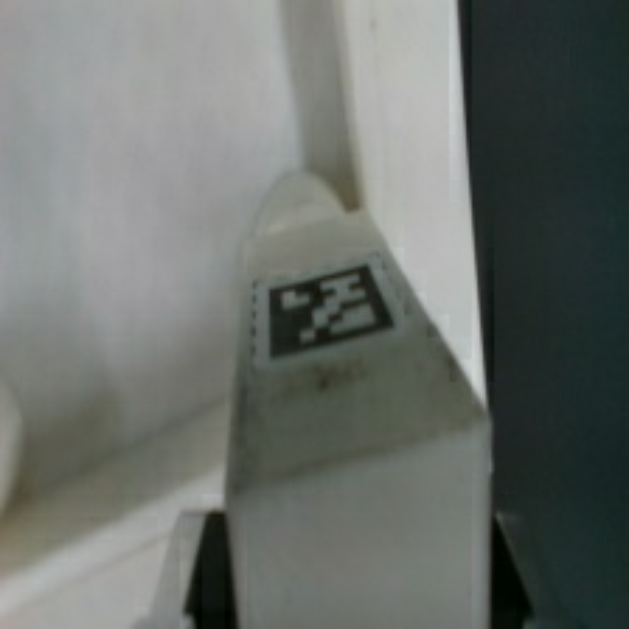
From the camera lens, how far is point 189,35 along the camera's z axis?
130 millimetres

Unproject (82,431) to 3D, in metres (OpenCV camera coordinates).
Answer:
(-0.080, 0.023, 0.150)

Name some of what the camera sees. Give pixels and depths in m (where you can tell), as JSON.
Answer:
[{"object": "white tabletop", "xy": [127, 226], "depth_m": 0.139}, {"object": "leg", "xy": [332, 324]}]

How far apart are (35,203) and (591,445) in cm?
19.9

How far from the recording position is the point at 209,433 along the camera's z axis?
143 millimetres

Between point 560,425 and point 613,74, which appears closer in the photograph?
point 613,74

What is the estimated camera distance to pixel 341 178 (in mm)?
141

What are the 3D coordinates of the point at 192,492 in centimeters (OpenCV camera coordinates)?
(-3.7, 3.0, 13.1)

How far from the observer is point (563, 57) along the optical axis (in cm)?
14.2

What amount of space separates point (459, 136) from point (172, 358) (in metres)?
0.098

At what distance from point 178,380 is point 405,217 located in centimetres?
8.2

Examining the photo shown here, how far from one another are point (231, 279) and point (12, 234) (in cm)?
6.6

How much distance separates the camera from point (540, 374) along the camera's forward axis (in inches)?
6.40

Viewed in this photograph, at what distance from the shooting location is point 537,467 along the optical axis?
170 mm

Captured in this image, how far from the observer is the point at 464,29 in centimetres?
13.7

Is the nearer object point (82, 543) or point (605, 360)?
point (82, 543)

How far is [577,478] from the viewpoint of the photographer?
0.173 meters
